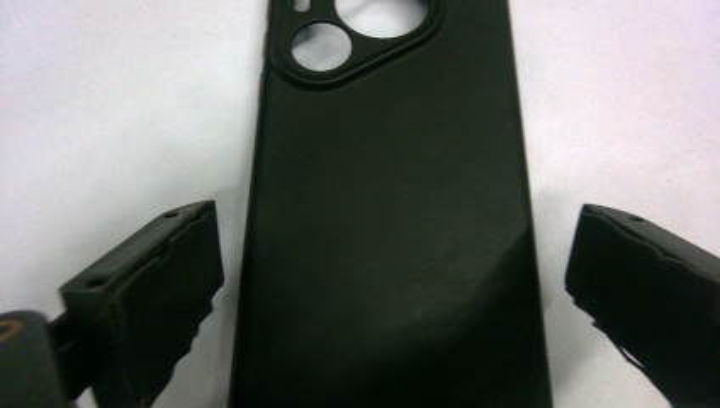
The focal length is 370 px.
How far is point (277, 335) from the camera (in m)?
0.086
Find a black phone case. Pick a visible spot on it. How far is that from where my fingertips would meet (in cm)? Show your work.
Where the fingertips would meet: pixel (393, 225), depth ~ 11.2 cm
Black phone case: pixel (391, 313), depth ~ 8.7 cm
Ahead = object depth - fingertip depth = 8.7 - 11.2 = -2.5 cm
Right of the fingertips ~ -0.3 cm
Down from the fingertips ~ 1.9 cm
Distance = sqrt(ahead**2 + right**2 + down**2) = sqrt((-2.5)**2 + (-0.3)**2 + 1.9**2) = 3.2 cm
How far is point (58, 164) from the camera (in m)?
0.107
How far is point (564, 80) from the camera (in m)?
0.120
